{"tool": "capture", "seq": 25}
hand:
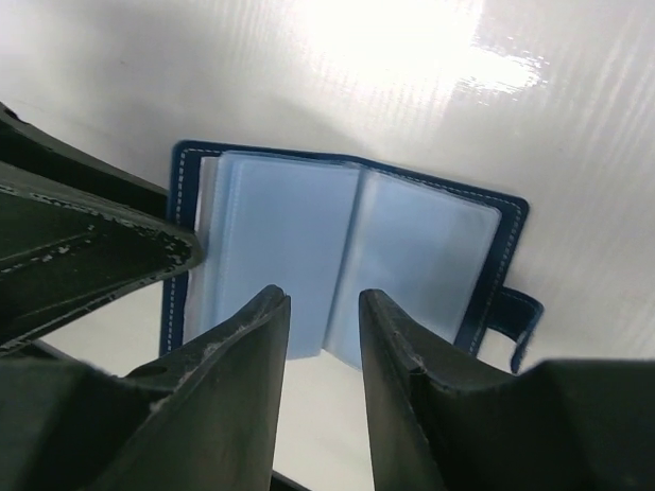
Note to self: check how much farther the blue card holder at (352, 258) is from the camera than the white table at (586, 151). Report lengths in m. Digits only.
0.040

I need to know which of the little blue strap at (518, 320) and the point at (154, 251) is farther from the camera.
little blue strap at (518, 320)

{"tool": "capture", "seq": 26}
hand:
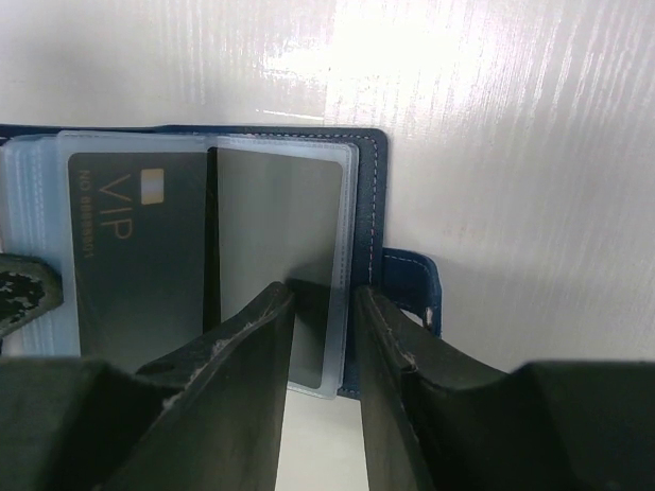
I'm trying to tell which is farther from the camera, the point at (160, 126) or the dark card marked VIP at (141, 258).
point at (160, 126)

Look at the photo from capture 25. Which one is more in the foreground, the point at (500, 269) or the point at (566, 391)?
point at (566, 391)

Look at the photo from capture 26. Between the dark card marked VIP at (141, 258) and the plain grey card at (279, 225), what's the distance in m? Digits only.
0.048

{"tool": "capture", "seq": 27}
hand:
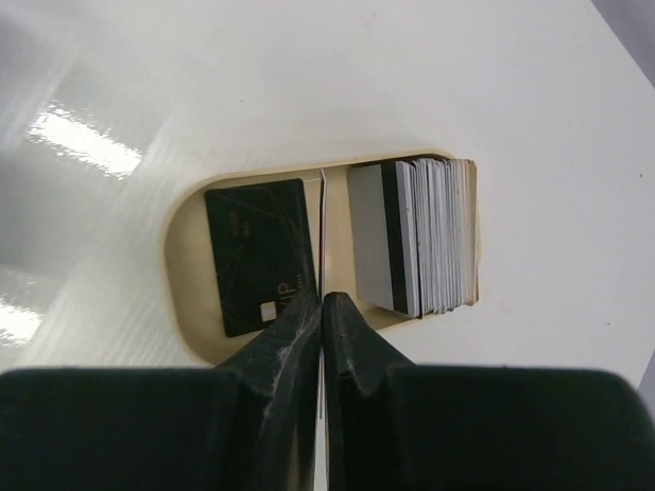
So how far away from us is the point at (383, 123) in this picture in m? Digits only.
0.273

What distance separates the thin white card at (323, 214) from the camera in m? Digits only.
0.271

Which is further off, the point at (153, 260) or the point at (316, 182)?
point at (316, 182)

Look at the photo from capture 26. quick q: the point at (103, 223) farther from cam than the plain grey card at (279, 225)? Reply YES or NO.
NO.

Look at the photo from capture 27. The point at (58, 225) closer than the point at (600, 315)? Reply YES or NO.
YES.

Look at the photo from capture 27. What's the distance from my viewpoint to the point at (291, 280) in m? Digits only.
0.265

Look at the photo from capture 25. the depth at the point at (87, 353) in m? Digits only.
0.279

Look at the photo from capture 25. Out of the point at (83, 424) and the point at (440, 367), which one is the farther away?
point at (440, 367)

